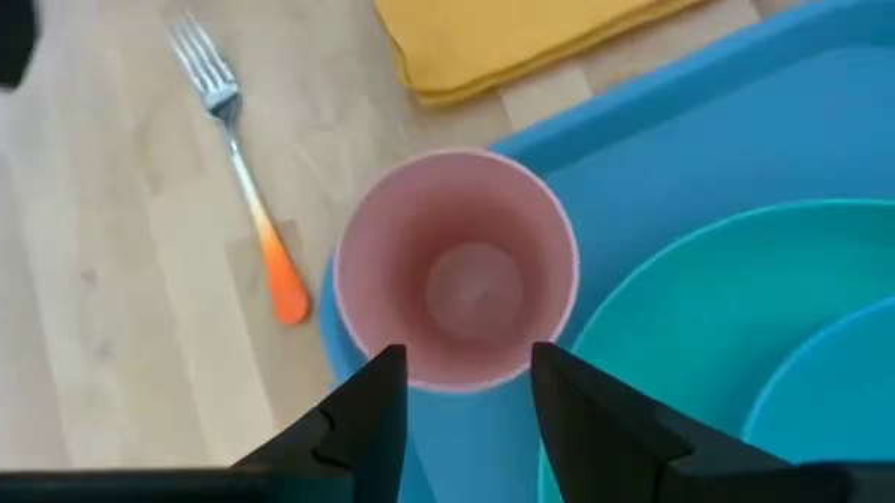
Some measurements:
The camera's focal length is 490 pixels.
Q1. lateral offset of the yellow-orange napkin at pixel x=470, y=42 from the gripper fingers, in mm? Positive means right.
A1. +16

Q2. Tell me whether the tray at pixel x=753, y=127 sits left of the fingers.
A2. Nope

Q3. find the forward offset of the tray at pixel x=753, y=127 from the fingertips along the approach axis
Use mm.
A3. 156

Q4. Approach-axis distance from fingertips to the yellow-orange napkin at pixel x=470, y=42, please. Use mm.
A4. 188

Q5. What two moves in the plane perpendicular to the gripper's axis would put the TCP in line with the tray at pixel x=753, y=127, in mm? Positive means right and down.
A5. (+157, -42)

